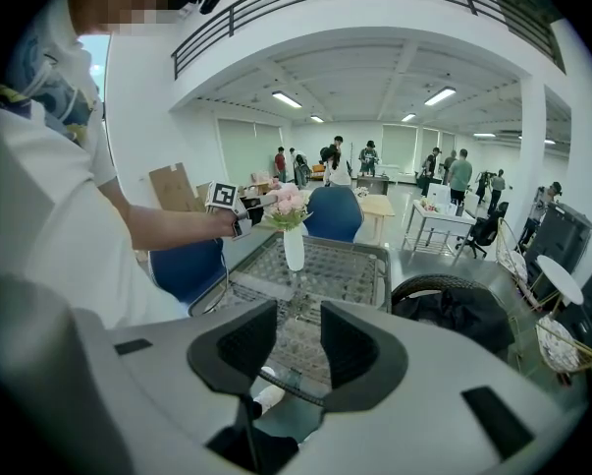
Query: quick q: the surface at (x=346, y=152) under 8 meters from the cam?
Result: Yep
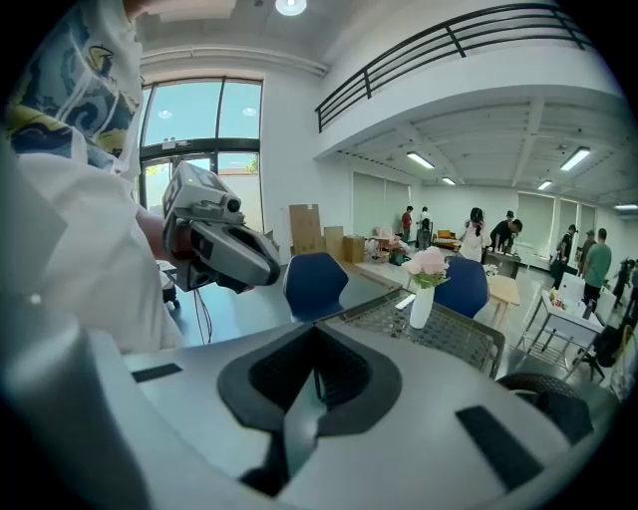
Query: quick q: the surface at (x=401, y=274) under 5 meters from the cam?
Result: Yep
